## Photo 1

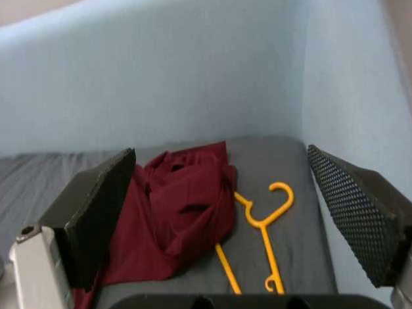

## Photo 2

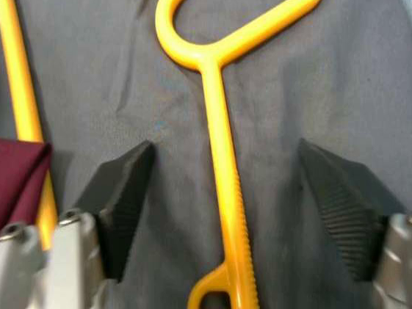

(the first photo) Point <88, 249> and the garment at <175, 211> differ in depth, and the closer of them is point <88, 249>.
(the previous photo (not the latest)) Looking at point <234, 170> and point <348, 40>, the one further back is point <234, 170>.
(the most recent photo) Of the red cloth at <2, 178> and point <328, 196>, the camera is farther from the red cloth at <2, 178>.
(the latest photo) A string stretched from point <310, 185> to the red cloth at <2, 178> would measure 15.7cm.
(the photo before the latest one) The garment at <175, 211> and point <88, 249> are 36.3cm apart.
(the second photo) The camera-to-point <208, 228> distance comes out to 11.9cm.
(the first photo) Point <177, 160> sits 53.2cm from the camera.
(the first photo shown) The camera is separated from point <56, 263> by 6.4cm.
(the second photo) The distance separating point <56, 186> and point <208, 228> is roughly 8.7cm.
